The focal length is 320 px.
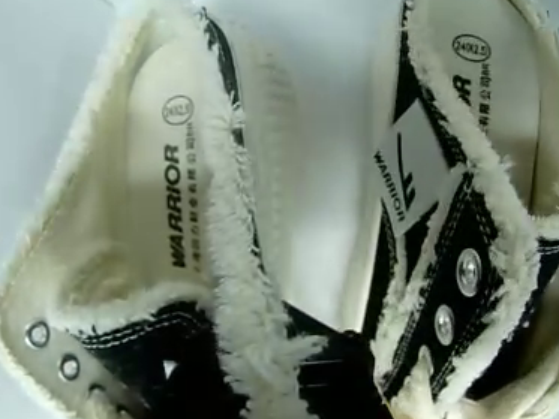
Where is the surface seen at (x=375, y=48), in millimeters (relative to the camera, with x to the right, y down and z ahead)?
(47, -76, 133)

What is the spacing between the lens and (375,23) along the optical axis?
131mm

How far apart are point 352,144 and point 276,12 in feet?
0.259

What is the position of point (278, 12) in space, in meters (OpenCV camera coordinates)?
(0.000, -0.101, 0.140)

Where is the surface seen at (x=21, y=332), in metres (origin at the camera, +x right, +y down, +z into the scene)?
(-0.076, 0.039, 0.066)

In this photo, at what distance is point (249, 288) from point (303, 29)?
12.6 cm

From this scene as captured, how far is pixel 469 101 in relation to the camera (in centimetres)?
10.7

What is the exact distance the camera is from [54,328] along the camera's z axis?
0.239 feet

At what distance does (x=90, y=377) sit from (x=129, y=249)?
1.90 inches

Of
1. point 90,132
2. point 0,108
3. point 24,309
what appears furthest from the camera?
point 0,108

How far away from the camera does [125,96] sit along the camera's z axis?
10.1 cm

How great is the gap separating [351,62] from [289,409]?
0.142 metres

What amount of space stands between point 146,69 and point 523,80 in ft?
0.513

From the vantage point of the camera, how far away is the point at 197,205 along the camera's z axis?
9.9 cm

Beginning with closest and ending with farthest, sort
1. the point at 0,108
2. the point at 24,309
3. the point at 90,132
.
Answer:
the point at 24,309 → the point at 90,132 → the point at 0,108

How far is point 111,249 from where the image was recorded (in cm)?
9.9

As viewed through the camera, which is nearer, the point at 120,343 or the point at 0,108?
the point at 120,343

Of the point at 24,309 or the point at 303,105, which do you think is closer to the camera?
the point at 24,309

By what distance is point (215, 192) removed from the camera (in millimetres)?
91

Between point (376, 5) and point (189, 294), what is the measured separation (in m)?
0.153

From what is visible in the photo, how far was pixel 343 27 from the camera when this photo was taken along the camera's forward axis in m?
0.135

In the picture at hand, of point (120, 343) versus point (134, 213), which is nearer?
point (120, 343)

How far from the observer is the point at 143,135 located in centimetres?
10.3
